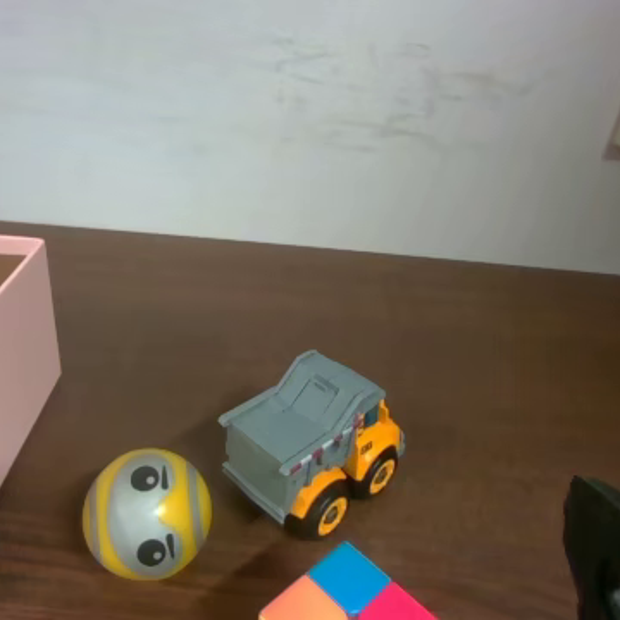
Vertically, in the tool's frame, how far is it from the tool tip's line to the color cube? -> 4.5 inches down
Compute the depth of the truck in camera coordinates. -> 10.3 inches
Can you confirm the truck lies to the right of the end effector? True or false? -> true
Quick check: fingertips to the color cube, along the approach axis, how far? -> 3.0 inches
